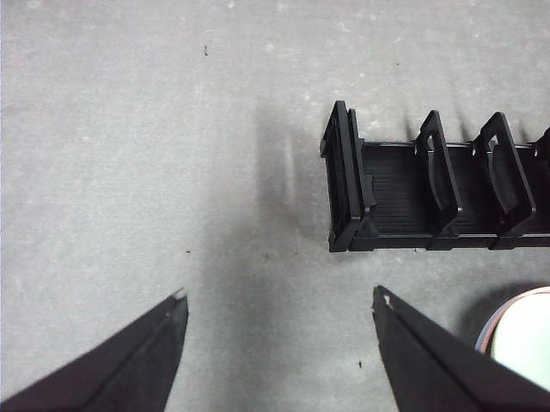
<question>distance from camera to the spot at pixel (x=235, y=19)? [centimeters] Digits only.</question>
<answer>49.9</answer>
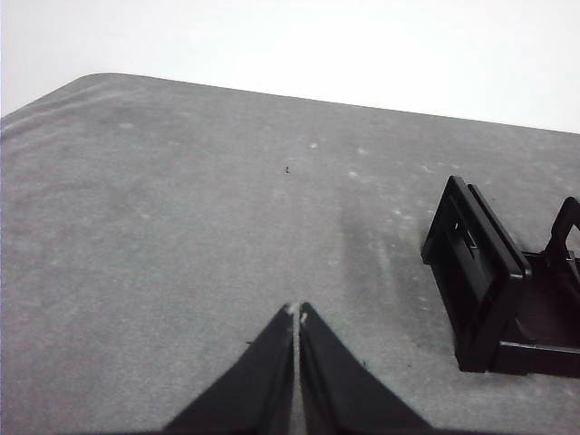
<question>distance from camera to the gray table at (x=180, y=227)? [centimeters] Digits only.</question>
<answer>35.5</answer>
